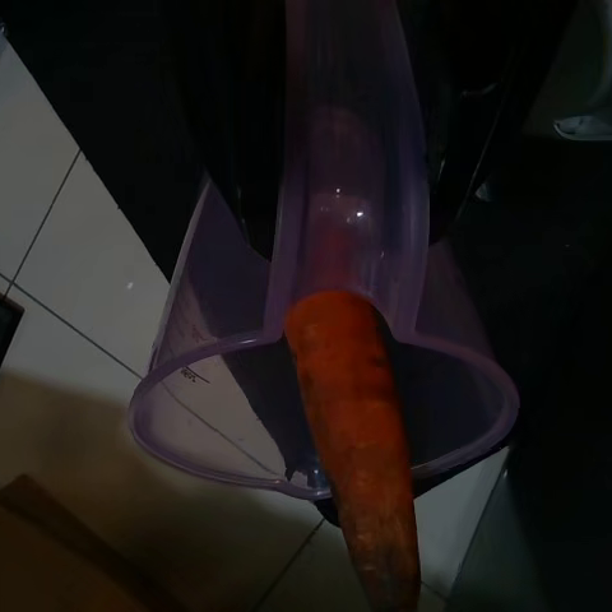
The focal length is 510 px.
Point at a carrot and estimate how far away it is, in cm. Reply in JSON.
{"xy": [332, 325], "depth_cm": 9.6}
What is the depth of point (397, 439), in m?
0.107
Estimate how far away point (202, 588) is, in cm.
82.6
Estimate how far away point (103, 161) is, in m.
0.750
